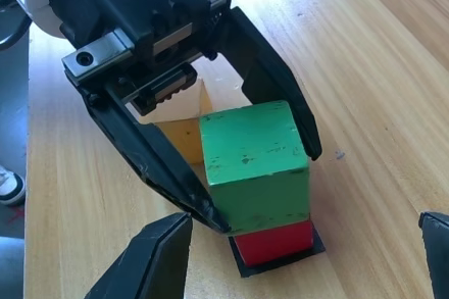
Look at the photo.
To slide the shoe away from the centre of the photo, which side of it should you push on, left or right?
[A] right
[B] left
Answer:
[A]
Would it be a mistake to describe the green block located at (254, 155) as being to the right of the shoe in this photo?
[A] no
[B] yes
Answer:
[A]
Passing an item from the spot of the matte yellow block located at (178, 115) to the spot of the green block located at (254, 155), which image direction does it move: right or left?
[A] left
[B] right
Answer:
[B]
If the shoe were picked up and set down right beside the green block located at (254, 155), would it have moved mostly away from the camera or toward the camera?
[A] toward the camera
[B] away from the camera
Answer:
[A]
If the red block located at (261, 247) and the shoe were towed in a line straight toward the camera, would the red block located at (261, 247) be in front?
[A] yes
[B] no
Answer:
[A]
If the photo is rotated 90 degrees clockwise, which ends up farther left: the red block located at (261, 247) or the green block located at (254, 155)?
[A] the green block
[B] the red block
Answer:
[B]
